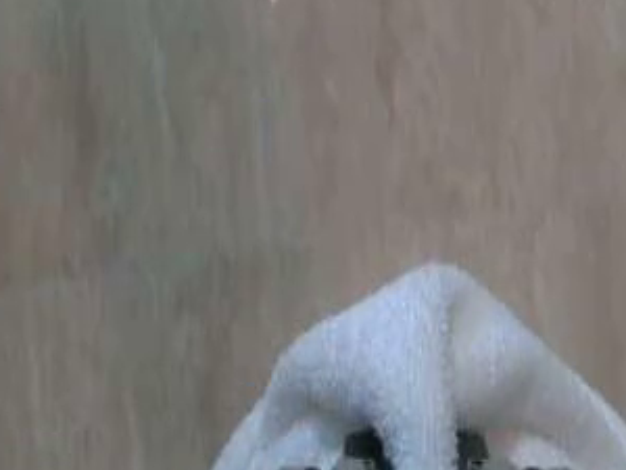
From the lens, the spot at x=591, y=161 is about 0.315 m away.
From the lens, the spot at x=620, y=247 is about 0.316 m away.
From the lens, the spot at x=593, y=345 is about 0.318 m away.
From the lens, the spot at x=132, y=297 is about 0.323 m away.
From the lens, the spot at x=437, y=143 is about 0.317 m away.
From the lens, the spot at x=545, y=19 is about 0.313 m away.
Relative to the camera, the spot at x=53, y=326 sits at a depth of 0.324 m.
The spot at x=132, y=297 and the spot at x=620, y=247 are 0.232 m apart.
